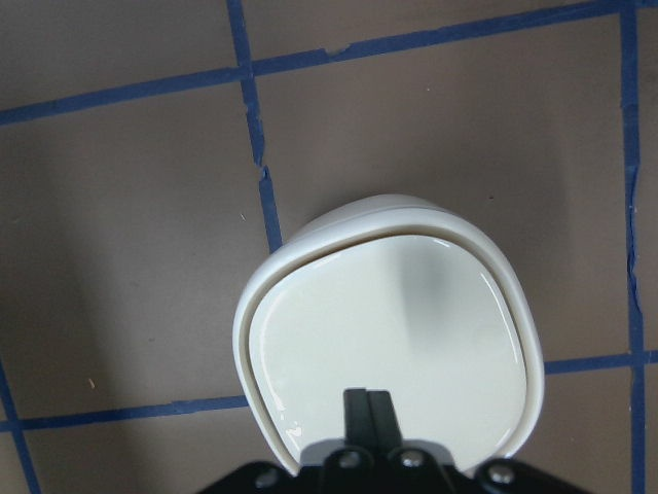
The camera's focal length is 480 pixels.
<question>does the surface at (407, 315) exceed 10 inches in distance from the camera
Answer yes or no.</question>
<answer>No</answer>
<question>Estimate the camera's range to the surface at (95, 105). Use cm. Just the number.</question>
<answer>32.6</answer>
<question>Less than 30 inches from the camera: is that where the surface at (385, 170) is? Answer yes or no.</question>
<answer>Yes</answer>
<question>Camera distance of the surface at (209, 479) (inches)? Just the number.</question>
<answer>15.1</answer>
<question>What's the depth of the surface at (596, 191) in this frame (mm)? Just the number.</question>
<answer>316</answer>
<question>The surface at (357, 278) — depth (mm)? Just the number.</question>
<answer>197</answer>
